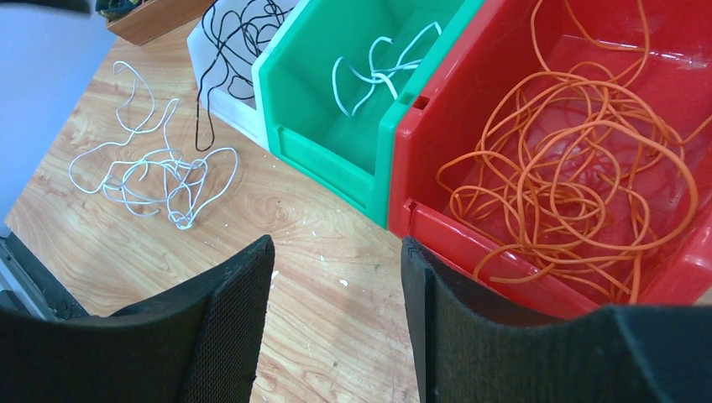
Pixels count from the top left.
<question>What depth does the camera see pixel column 276, row 93 at?
Options: 44 inches | 10 inches | 21 inches | 93 inches</question>
<answer>10 inches</answer>
<question>What depth does the camera see pixel column 496, row 237 at?
Options: 15 inches | 8 inches | 22 inches | 11 inches</question>
<answer>8 inches</answer>
<question>What depth does the camera see pixel column 369, row 248 at?
Options: 5 inches | 10 inches | 7 inches</question>
<answer>10 inches</answer>
<question>What depth does the camera see pixel column 227, row 248 at?
Options: 12 inches | 7 inches</question>
<answer>12 inches</answer>
<question>What depth does the camera see pixel column 526, row 183 at?
Options: 5 inches | 7 inches</question>
<answer>7 inches</answer>
<question>What depth does the camera see pixel column 368, row 73 at?
Options: 20 inches | 7 inches | 12 inches</question>
<answer>12 inches</answer>
<question>Say the depth of pixel column 20, row 32.
Options: 6 inches | 22 inches | 45 inches | 11 inches</question>
<answer>22 inches</answer>
